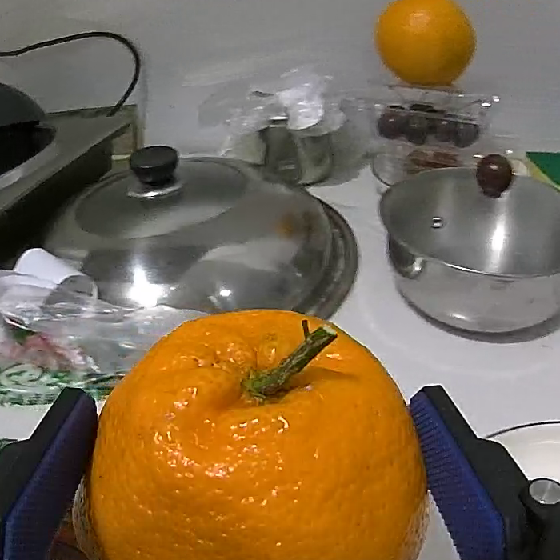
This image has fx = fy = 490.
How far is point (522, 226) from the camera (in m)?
0.338
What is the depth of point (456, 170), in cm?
37.4
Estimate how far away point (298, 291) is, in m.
0.369
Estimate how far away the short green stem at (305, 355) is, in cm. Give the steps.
Real size ≈ 2.1 cm
Edges: (251, 395), (336, 333)
Apparent size = √((336 − 251)² + (395 − 333)²) = 105 px
Distance = focal length × real size ÷ apparent size = 490 × 2.1 ÷ 105 = 9.8 cm
